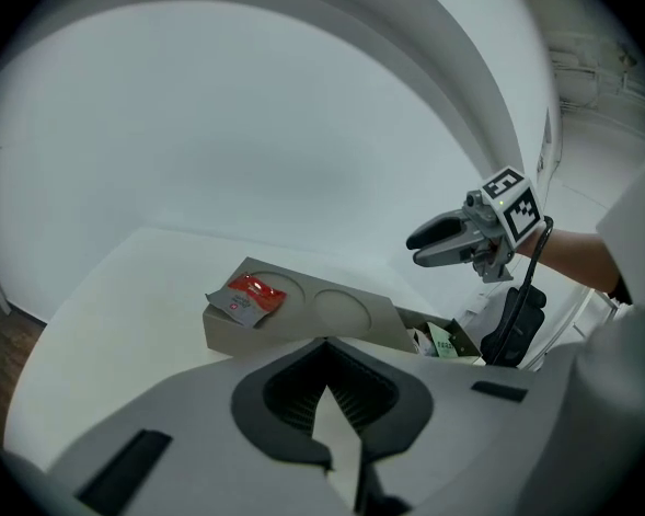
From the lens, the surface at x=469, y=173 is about 553 mm away.
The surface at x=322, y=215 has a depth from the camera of 452 mm.
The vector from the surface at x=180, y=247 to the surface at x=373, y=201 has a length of 521 mm.
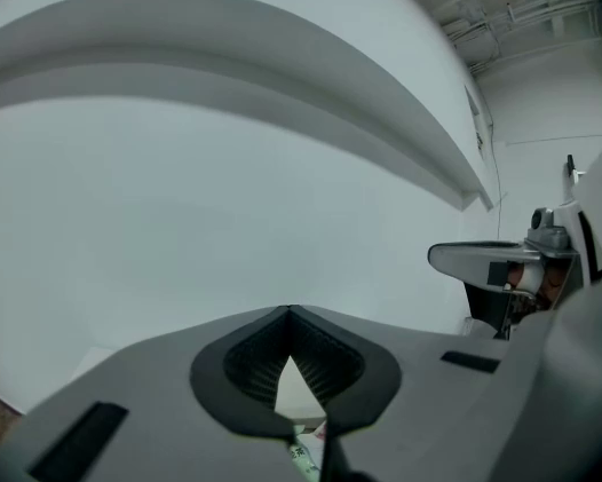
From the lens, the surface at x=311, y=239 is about 446 mm away.
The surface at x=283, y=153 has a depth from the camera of 374 mm.
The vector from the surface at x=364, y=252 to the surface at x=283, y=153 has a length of 384 mm.
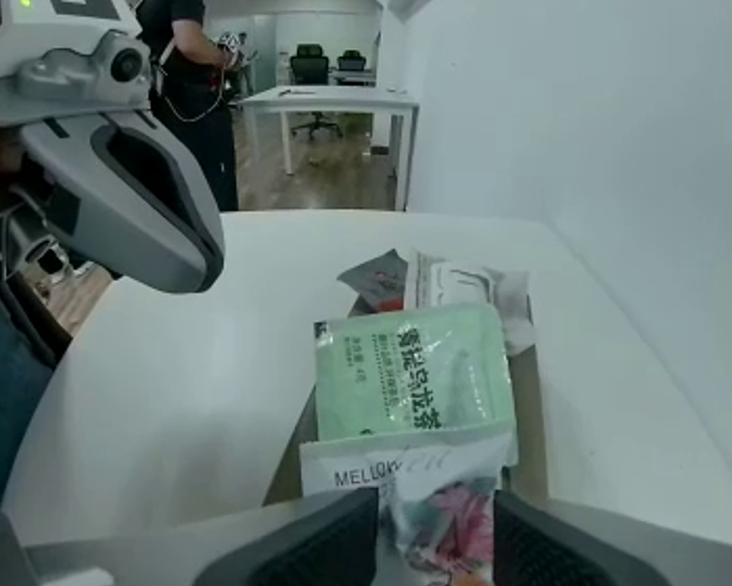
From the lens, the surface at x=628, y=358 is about 241 mm away.
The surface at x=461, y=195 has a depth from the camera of 977 mm.
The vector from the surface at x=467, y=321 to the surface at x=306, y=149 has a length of 3812 mm.
